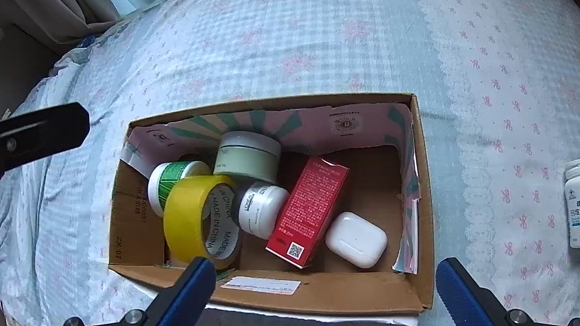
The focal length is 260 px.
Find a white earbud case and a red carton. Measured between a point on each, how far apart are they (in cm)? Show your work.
White earbud case: at (355, 239), depth ≈ 23.8 cm
Red carton: at (311, 210), depth ≈ 23.1 cm
Offset across the image ≈ 4.9 cm
Depth offset = 23.8 − 23.1 = 0.7 cm
Total distance = √(offset across the image² + depth offset²) = √(4.9² + 0.7²) = 4.9 cm
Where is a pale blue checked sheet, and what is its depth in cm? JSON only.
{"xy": [323, 23], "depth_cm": 33.0}
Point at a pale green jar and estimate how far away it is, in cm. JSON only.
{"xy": [247, 155], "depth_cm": 23.4}
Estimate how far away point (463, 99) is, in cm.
26.9
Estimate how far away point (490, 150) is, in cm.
25.2
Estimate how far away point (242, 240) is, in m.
0.270
